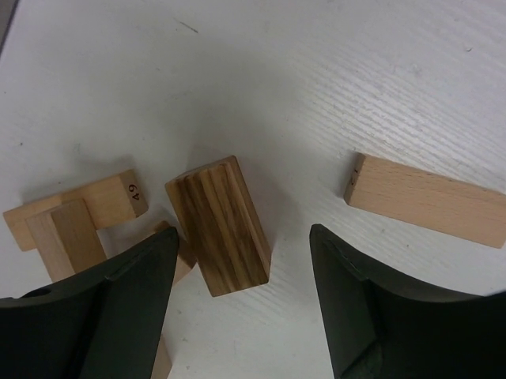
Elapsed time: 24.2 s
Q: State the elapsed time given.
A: The elapsed time is 24.2 s.
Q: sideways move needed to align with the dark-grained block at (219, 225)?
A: 0.01 m left
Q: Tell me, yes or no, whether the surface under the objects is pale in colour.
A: Yes, the surface is a pale whitish grey.
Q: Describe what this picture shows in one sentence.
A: Several wooden blocks lie on a pale surface, with two dark gripper fingers reaching in from the bottom of the view.
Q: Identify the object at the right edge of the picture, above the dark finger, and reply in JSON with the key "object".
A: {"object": "light brown wooden block"}
